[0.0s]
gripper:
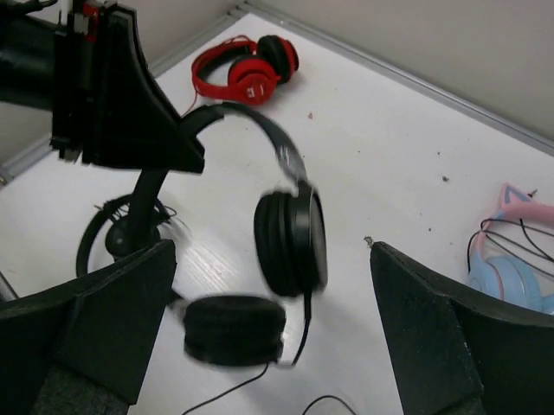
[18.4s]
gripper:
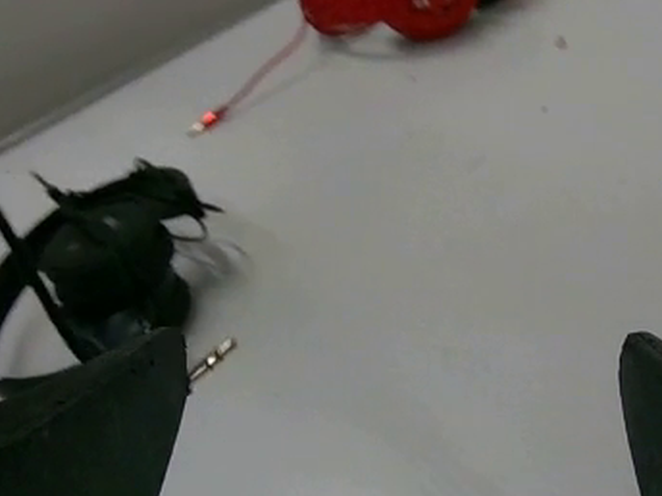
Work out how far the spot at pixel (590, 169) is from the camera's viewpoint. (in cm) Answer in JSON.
{"answer_cm": 44}
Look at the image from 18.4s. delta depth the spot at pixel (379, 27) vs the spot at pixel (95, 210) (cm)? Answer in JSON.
{"answer_cm": 22}
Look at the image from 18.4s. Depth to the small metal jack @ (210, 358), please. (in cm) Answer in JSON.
{"answer_cm": 42}
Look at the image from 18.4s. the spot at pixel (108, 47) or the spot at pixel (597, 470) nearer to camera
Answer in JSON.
{"answer": "spot at pixel (597, 470)"}
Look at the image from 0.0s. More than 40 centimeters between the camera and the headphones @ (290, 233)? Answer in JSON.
{"answer": false}
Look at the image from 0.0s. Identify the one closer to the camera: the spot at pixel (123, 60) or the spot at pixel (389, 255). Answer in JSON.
{"answer": "spot at pixel (389, 255)"}
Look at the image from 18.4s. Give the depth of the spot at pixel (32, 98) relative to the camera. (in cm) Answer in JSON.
{"answer_cm": 76}
